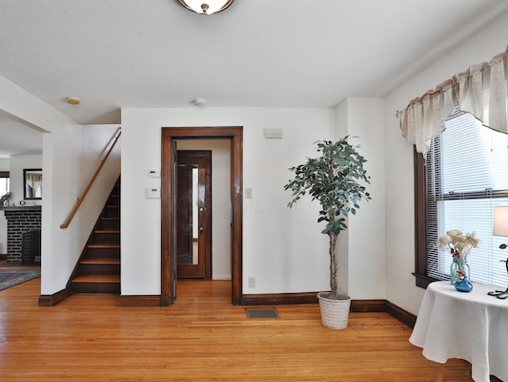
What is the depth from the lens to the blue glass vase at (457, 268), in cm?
173.4
